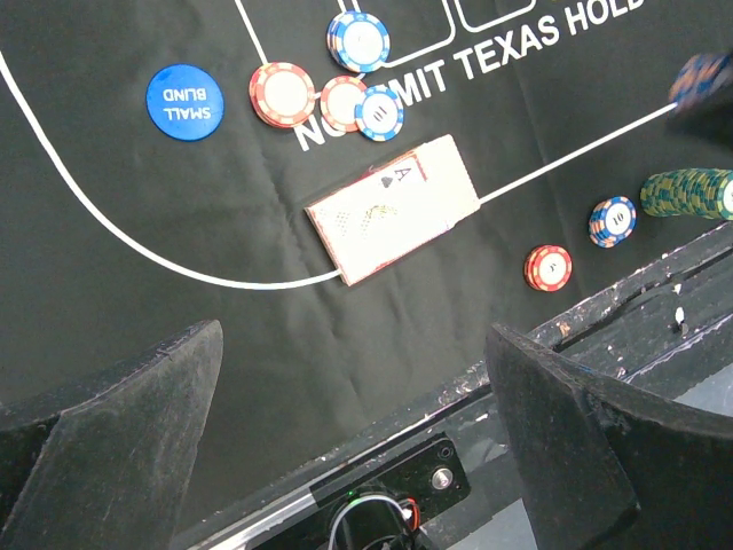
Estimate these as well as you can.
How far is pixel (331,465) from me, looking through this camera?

about 385 mm

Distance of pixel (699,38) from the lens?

about 412 mm

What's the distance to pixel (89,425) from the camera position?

about 78 mm

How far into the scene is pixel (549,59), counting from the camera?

about 373 mm

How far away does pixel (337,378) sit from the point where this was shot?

about 366 mm

